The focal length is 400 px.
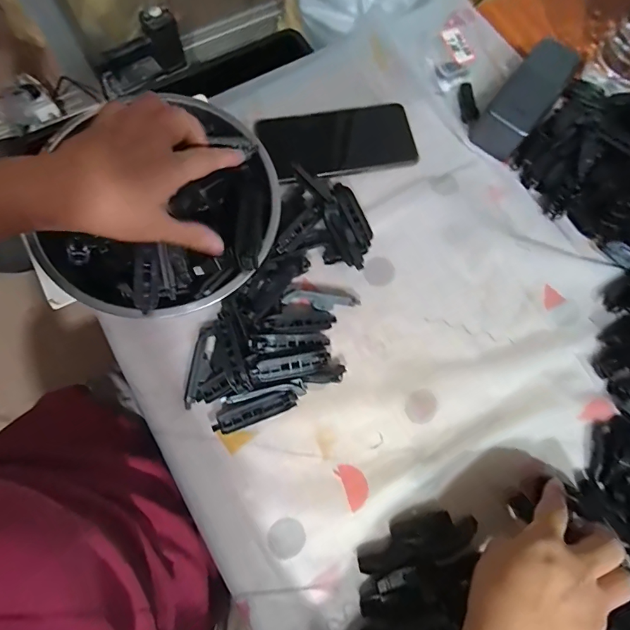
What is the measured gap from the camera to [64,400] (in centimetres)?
42.4

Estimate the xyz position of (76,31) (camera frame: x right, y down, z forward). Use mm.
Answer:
(-568, -675, 959)

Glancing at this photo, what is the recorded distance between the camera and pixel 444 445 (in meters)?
0.370

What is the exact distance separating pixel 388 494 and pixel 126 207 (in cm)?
31.1

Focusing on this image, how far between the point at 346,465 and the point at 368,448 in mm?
25

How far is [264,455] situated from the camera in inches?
14.14

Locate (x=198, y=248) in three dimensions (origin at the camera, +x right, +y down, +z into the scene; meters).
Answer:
(-0.091, -0.053, 0.317)

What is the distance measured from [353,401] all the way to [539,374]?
18.3cm

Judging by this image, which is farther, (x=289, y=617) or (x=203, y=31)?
(x=203, y=31)

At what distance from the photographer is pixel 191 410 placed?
1.181 feet

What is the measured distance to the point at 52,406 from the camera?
0.416 m

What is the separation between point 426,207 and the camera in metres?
0.428

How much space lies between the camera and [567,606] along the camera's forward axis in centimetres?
26.3

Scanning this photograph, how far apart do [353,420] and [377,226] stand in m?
0.199

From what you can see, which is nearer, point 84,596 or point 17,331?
point 84,596

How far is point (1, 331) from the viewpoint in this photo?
37.59 inches

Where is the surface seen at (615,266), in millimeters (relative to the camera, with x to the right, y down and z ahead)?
(316, -51, 422)

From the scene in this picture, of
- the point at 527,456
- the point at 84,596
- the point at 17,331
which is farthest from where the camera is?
the point at 17,331

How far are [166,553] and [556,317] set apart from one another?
1.419ft

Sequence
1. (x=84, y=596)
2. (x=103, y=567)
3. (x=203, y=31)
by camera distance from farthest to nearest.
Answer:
(x=203, y=31) → (x=103, y=567) → (x=84, y=596)

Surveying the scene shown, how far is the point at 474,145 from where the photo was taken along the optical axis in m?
0.448

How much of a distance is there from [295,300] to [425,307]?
0.433 feet

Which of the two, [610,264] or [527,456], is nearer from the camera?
[527,456]
